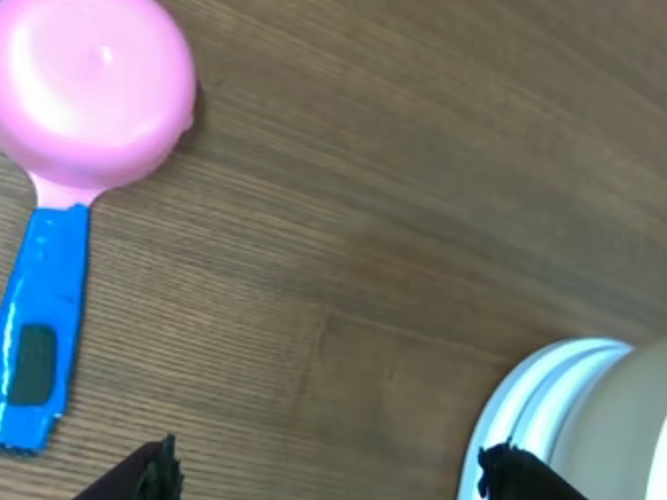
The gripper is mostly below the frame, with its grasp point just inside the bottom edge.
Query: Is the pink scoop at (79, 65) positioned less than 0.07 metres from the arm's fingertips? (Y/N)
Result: N
